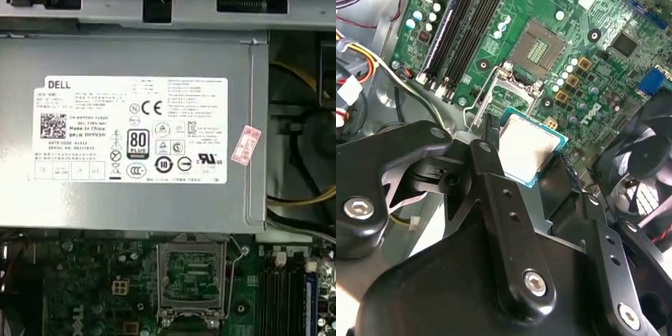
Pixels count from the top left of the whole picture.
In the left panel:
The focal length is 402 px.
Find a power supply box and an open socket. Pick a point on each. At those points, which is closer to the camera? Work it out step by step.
Power supply box: at (115, 122), depth ~ 15.9 cm
Open socket: at (192, 278), depth ~ 30.0 cm
Comparison: 15.9 < 30.0
Answer: power supply box
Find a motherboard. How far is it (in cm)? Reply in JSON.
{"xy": [95, 315], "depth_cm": 29.8}
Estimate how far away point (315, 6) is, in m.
0.152
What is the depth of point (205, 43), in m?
0.160
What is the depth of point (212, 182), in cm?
15.9
